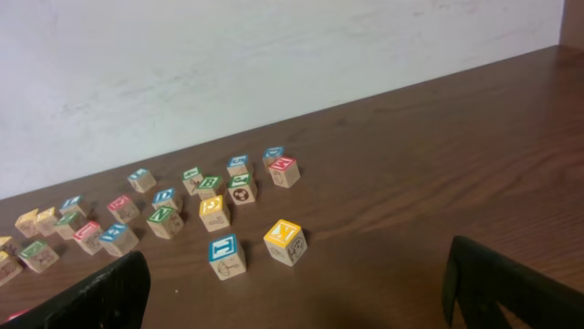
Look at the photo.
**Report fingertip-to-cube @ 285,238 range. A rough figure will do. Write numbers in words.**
twenty centimetres

